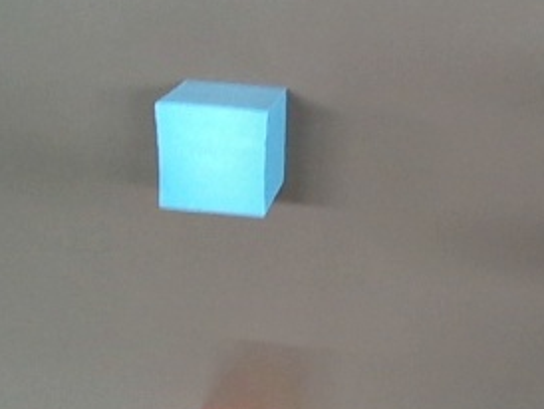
What's the distance to the surface at <386, 304> from the camera position?
1. 8 cm
2. 27 cm
3. 50 cm
4. 14 cm
3. 50 cm
what depth is the surface at <42, 374> at
1. 31 cm
2. 57 cm
2. 57 cm
Looking at this photo, what's the depth of the surface at <20, 163>?
1. 24 cm
2. 6 cm
3. 52 cm
4. 12 cm
3. 52 cm
how far between the surface at <185, 26> and the surface at <20, 163>
1. 14 cm
2. 31 cm
3. 21 cm
1. 14 cm
The surface at <324, 354> vs the surface at <400, 110>: is the first one nearer the camera?
1. No
2. Yes
1. No
Tell me the distance from the camera to the surface at <384, 344>.
1. 52 cm
2. 19 cm
3. 31 cm
1. 52 cm
How far does the surface at <185, 26> lie from the point of view of this shot?
1. 88 cm
2. 46 cm
2. 46 cm
